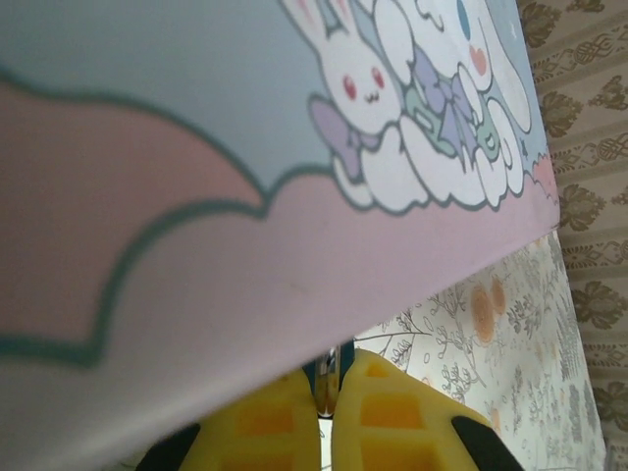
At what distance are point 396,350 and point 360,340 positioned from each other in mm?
28

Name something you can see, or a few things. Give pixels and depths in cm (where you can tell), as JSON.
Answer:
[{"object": "padlock", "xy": [329, 379], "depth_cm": 7.7}, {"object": "pastel-blue cartoon box", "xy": [246, 177]}]

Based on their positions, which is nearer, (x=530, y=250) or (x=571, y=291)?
(x=530, y=250)

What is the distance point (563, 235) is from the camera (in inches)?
21.91

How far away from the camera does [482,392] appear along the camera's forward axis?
23.4 centimetres

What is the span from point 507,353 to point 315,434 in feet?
0.870

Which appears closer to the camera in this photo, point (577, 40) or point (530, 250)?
point (530, 250)

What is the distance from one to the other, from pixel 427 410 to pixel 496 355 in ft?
0.746

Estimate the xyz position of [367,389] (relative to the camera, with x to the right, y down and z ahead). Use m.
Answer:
(0.010, 0.030, 0.074)

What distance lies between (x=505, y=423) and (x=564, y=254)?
397 millimetres

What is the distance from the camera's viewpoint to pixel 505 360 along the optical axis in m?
0.274

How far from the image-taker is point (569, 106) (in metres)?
0.548

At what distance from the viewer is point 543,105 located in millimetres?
570

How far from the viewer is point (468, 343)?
23.1cm

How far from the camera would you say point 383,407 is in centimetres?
7.0

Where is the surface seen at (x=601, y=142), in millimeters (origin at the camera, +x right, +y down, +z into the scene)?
(394, -129, 524)

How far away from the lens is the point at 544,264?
424mm

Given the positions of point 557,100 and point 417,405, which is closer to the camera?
point 417,405
